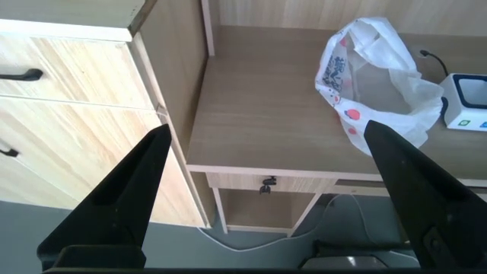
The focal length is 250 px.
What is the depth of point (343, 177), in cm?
49.6
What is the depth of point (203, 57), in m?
0.633
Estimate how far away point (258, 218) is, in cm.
103.5
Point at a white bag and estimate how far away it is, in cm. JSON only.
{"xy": [369, 83], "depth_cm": 62.0}
